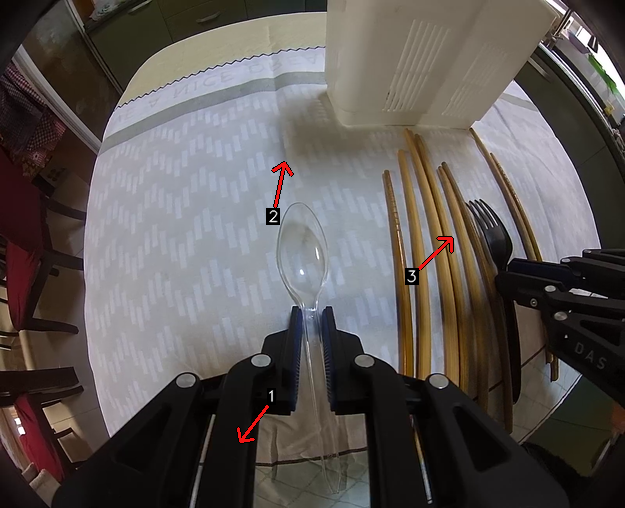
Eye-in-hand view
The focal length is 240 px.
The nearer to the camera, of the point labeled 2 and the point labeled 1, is the point labeled 1.
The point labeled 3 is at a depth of 14.0 centimetres.
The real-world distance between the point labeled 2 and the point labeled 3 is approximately 12.3 centimetres.
